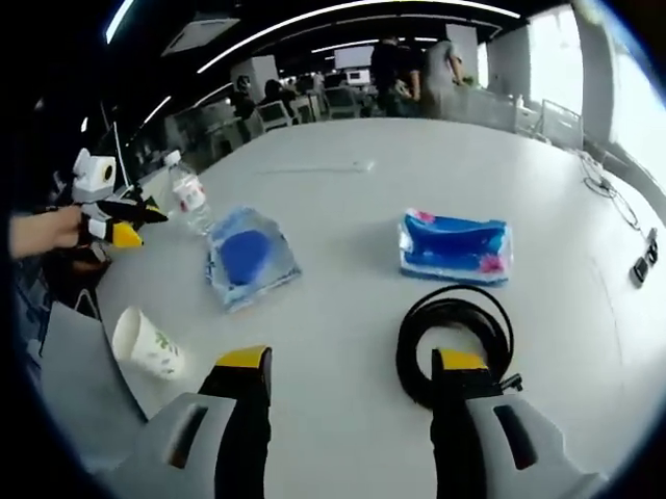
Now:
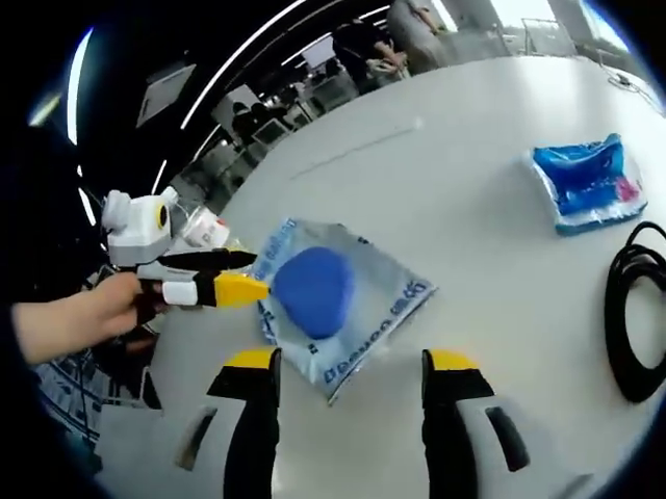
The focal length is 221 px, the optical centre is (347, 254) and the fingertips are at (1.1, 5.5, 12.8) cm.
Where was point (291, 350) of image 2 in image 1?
[218, 286]
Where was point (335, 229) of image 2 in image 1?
[271, 224]
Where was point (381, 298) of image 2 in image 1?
[275, 273]
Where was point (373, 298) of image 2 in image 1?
[271, 271]
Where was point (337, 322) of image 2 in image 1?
[248, 278]
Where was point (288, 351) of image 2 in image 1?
[216, 287]
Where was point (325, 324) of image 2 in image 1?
[241, 277]
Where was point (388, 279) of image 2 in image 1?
[284, 263]
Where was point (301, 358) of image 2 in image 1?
[222, 291]
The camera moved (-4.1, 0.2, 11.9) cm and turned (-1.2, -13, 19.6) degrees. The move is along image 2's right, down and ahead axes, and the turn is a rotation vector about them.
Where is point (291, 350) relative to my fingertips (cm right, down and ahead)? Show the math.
In image 1: (218, 286)
Lens distortion: too large to triangulate
Depth by eye ≈ 17.0 cm
Right of the camera ≈ -4.7 cm
Down from the camera ≈ 8.2 cm
Offset = (right, down, depth) - fingertips = (-4.7, 8.2, 17.0) - (1.1, 5.5, 12.8) = (-5.8, 2.7, 4.2) cm
If I closed now, would that point be between the fingertips? no
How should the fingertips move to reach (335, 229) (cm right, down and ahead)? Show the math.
In image 1: (271, 224)
Lens distortion: too large to triangulate
Depth by eye ≈ 22.0 cm
Right of the camera = (x - centre x) * depth / focal length = (335 - 347) * 22.0 / 221 = -1.2 cm
Down from the camera = (y - centre y) * depth / focal length = (229 - 254) * 22.0 / 221 = -2.5 cm
Offset = (right, down, depth) - fingertips = (-1.2, -2.5, 22.0) - (1.1, 5.5, 12.8) = (-2.3, -8.0, 9.2) cm
If I closed now, would that point be between the fingertips? no
